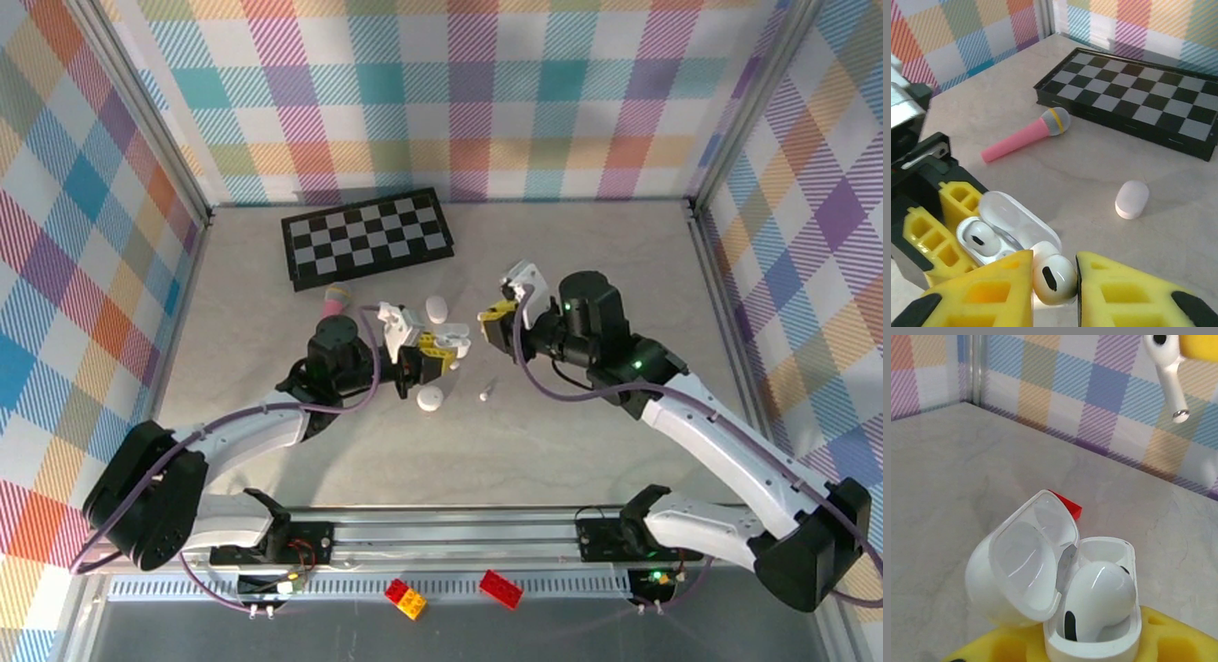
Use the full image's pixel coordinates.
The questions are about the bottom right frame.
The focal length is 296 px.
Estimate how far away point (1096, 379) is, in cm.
66.4
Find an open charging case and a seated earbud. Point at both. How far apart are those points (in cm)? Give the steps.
Open charging case: pixel (1094, 659), depth: about 5.4 cm
Seated earbud: pixel (1097, 594), depth: about 6.0 cm
Difference across the image: about 1.0 cm
Depth difference = 6.0 - 5.4 = 0.6 cm
Distance = sqrt(difference across the image^2 + depth difference^2) = sqrt(1.0^2 + 0.6^2) = 1.2 cm
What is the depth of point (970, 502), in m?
0.43
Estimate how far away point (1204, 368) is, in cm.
58.0
